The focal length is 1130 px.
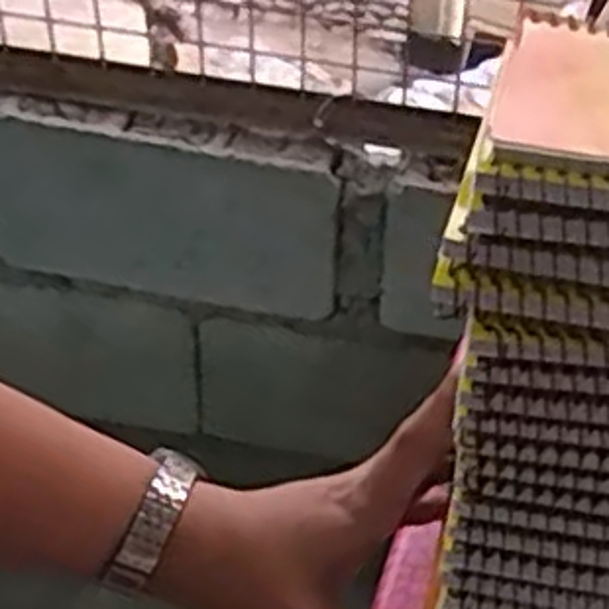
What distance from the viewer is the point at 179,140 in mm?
1226

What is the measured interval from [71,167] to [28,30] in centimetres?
15.1

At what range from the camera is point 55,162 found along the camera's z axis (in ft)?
4.164

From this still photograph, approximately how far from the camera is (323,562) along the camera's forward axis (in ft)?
1.492

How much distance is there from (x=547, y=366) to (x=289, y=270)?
956mm

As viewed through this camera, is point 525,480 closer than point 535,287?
No

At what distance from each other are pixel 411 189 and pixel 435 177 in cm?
3.7

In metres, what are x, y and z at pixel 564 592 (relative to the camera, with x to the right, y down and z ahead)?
(0.091, 0.100, 0.392)

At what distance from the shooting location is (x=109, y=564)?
1.530ft

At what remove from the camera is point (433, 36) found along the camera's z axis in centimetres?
112.8

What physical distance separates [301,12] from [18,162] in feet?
1.166

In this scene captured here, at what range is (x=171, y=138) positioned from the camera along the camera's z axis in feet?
4.027

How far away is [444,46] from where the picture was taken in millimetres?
1129

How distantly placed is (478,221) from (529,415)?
6.6 cm

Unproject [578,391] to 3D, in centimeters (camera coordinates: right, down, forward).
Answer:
(8.1, 2.6, 33.1)

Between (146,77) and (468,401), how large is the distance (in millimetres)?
966

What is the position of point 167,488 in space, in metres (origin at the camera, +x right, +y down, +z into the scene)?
(-0.053, 0.073, 0.474)

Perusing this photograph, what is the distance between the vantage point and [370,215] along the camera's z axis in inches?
47.51

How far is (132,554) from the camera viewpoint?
1.516 feet
